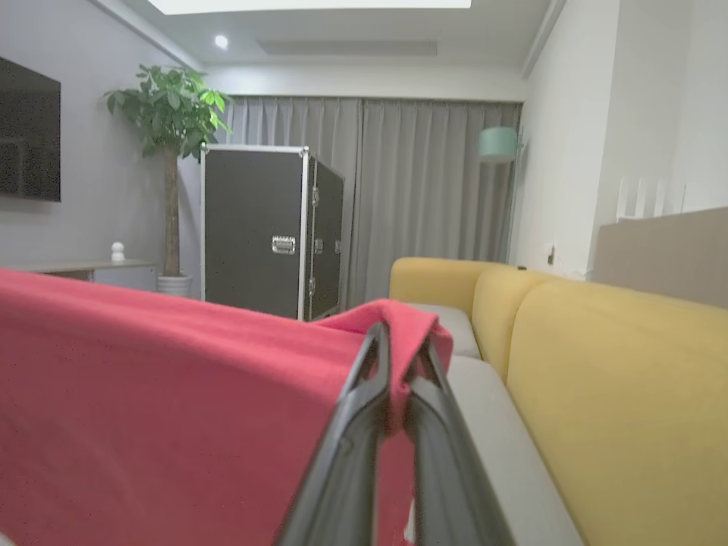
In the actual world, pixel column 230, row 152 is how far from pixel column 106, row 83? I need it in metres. 1.095 metres.
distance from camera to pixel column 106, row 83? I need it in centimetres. 274.4 centimetres.
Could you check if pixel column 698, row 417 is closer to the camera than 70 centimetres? Yes.
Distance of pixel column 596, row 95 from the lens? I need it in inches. 60.3 inches.
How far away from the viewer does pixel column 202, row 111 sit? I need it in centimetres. 301.8 centimetres.
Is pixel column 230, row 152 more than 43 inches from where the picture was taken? Yes.
